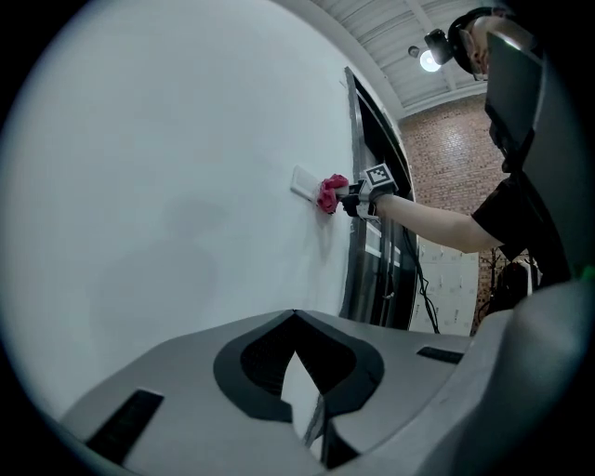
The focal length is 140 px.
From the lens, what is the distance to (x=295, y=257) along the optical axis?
1.163ft

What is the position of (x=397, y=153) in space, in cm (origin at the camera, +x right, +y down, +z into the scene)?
(124.1, -99.3, 135.1)

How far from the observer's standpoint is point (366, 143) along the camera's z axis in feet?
4.292

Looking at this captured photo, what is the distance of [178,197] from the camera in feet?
0.668

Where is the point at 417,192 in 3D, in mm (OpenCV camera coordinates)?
(2370, -820, 2157)

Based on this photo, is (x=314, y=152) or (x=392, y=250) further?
(x=392, y=250)

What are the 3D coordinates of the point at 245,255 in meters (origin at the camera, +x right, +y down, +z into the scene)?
(-0.102, 0.041, 0.277)

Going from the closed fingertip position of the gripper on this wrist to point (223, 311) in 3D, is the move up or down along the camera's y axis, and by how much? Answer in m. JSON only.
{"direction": "down", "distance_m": 0.097}

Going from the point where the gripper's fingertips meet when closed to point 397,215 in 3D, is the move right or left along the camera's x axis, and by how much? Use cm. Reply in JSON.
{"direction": "right", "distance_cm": 26.5}

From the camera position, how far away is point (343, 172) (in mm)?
531

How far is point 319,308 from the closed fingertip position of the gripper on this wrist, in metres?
0.335

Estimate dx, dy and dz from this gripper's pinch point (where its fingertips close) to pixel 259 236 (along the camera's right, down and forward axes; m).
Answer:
(-0.086, -0.050, 0.189)

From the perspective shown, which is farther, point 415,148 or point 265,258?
point 415,148

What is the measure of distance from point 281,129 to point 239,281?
1.370 feet

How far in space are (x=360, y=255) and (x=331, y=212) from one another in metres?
0.201

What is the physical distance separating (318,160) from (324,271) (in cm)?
37.0

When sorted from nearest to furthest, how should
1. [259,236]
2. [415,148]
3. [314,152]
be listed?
[259,236], [314,152], [415,148]

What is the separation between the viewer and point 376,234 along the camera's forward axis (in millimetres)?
1153

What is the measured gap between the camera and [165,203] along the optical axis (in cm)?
19.0

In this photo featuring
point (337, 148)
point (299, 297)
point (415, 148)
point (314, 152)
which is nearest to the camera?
point (299, 297)

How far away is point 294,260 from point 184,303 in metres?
0.254

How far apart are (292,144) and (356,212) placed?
282mm

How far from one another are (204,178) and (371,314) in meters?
1.476

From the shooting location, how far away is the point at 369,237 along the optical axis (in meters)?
1.061

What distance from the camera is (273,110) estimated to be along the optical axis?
341mm

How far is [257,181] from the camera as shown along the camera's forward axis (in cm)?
30.3

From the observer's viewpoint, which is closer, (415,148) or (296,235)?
(296,235)
